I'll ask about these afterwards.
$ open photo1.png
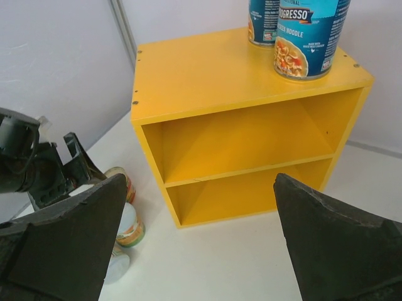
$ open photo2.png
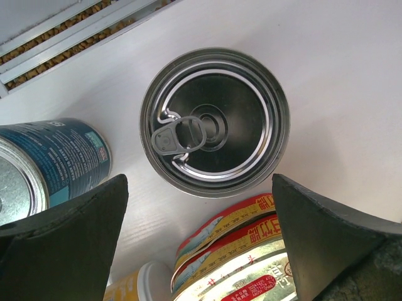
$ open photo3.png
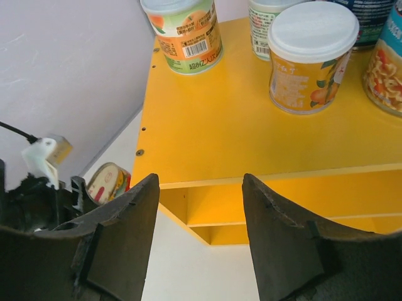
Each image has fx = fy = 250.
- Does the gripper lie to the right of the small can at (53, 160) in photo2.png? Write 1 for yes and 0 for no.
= 1
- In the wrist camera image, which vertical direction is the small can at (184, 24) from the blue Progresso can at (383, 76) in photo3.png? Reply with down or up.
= up
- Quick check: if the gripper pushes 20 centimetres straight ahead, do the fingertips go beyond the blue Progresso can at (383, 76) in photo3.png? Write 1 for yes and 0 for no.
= 1
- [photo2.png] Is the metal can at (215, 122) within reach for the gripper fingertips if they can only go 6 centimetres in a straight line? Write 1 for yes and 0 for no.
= 1
